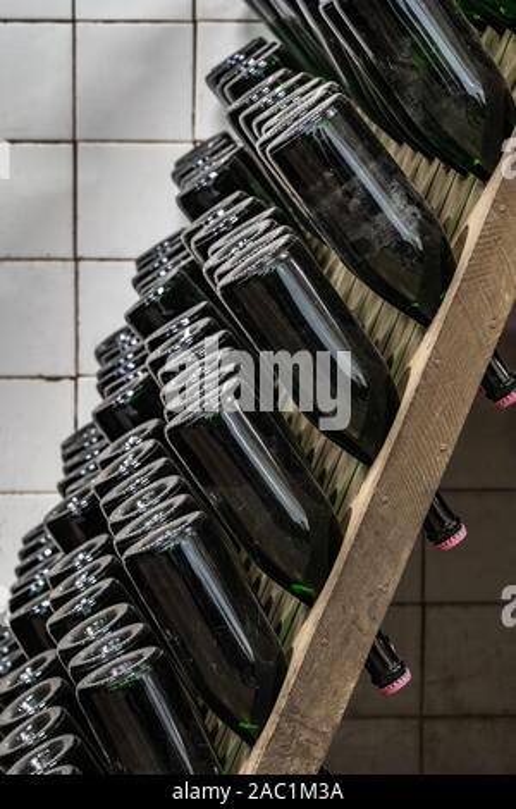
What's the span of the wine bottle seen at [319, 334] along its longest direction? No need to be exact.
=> About 0.3 m
